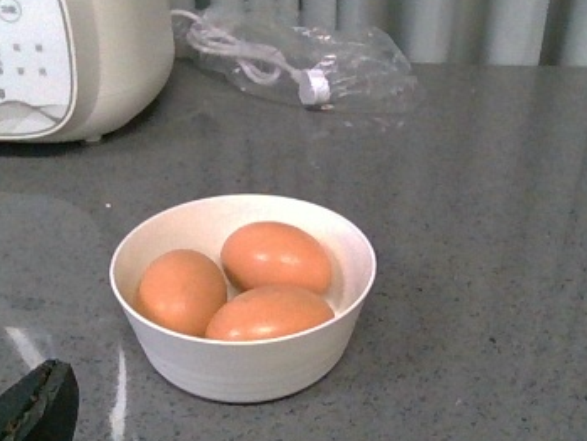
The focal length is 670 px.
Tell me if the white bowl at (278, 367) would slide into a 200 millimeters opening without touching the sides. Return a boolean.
True

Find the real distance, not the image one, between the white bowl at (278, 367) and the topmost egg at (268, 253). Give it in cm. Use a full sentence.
The straight-line distance between the white bowl at (278, 367) and the topmost egg at (268, 253) is 7.2 centimeters.

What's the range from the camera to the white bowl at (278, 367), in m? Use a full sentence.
Looking through the camera, the white bowl at (278, 367) is about 0.270 meters away.

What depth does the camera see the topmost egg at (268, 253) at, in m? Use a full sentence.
The depth of the topmost egg at (268, 253) is 0.327 meters.

